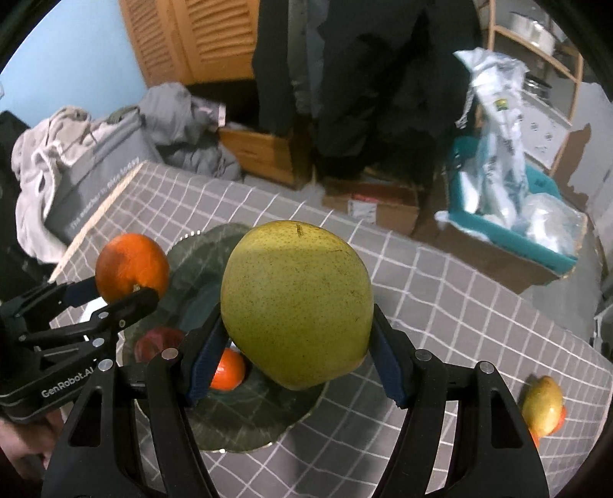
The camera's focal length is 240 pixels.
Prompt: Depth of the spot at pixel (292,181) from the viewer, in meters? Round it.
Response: about 0.80 meters

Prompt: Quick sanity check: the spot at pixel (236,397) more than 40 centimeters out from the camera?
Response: nope

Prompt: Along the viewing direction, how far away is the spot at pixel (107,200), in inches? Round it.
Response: about 15 inches

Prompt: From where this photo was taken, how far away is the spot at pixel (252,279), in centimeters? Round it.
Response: about 9 centimeters

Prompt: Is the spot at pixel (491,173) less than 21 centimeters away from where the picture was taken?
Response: nope

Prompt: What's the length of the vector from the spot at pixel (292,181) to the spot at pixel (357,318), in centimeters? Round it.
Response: about 76 centimeters

